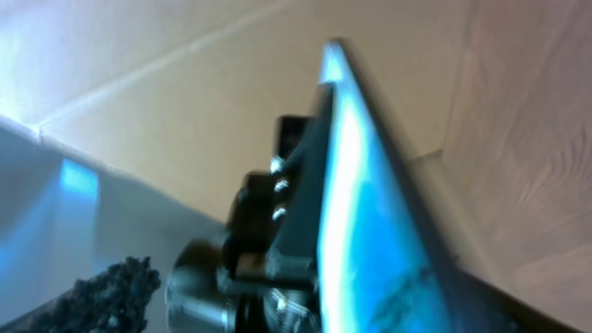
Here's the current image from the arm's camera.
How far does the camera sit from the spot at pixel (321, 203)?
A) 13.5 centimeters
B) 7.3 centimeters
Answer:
A
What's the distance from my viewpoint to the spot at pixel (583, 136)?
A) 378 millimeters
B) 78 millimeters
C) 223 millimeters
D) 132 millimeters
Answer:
A
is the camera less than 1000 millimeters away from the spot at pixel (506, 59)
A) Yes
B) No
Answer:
A
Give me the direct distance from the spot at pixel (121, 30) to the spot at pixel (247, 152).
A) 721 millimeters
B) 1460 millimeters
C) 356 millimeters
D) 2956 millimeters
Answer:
C
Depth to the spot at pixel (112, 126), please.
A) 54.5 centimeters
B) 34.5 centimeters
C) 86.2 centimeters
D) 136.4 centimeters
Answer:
A
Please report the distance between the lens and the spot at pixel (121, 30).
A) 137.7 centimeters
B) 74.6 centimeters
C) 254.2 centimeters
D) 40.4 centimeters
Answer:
D
